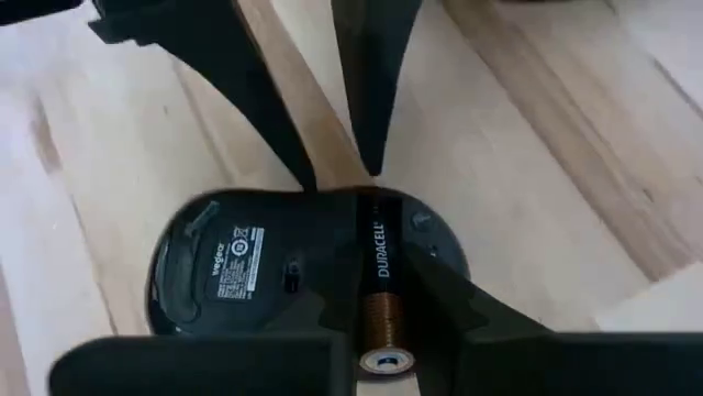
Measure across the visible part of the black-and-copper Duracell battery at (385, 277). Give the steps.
Real size ≈ 5.0 cm
Opposite edges: (384, 197), (387, 374)
Size in the image = √((387 − 384)² + (374 − 197)²) = 177 px
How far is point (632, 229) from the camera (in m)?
0.127
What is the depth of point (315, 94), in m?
0.158
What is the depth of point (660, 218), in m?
0.127
